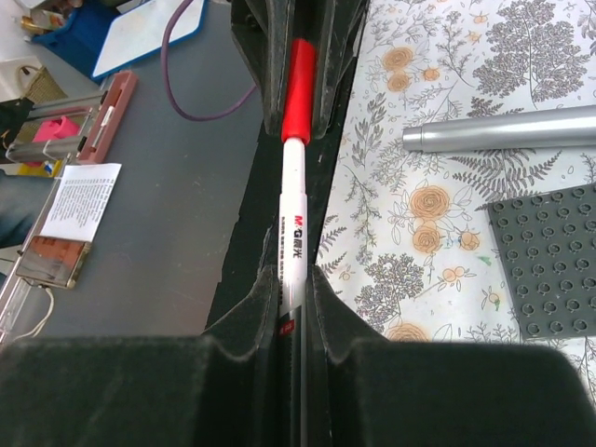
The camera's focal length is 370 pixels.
Estimate how far from the lens point column 399, row 85 is. In inches, please. Answer: 18 inches
Under 0.58 inches from the camera, point column 195, row 360? Answer: no
Tell me how far into the scene point column 214, row 142 sits, measured from the camera. In inches, please. Answer: 22 inches
Which is closest to the camera between point column 93, row 281 and point column 525, row 292? Answer: point column 525, row 292
whether point column 182, row 93 is farther from the viewer than point column 182, row 203 Answer: yes
What is the distance between point column 525, row 292 and point column 195, row 360, measured point to point? In inches, please. Answer: 14 inches
